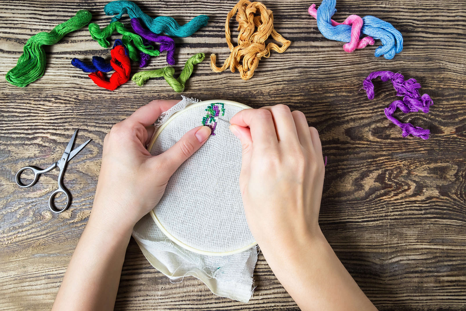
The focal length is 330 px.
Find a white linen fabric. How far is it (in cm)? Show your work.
Location: (201, 209)
Edge pixels: (191, 98), (214, 293)
Span in pixels = sqrt((214 - 191)^2 + (293 - 98)^2) = 196 px
Physical span: about 20.7 cm
Distance = focal length * physical span / span in pixels = 330 * 20.7 / 196 = 34.9 cm
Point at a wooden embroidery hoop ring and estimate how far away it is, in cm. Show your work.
Location: (151, 211)
Edge pixels: (189, 105), (197, 253)
Span in pixels = sqrt((197 - 189)^2 + (253 - 105)^2) = 148 px
Physical span: about 15.7 cm
Distance = focal length * physical span / span in pixels = 330 * 15.7 / 148 = 35.0 cm
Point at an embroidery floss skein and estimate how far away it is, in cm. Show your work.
Location: (37, 51)
Edge pixels: (9, 82), (85, 10)
Span in pixels = sqrt((85 - 9)^2 + (82 - 10)^2) = 105 px
Physical span: about 12.3 cm
Distance = focal length * physical span / span in pixels = 330 * 12.3 / 105 = 38.7 cm
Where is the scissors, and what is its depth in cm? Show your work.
Location: (62, 171)
Edge pixels: (49, 206), (77, 129)
Span in pixels = sqrt((77 - 49)^2 + (206 - 129)^2) = 82 px
Physical span: about 9.4 cm
Distance = focal length * physical span / span in pixels = 330 * 9.4 / 82 = 37.8 cm
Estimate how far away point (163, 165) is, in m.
0.324
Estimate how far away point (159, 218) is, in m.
0.348
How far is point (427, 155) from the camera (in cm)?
38.8
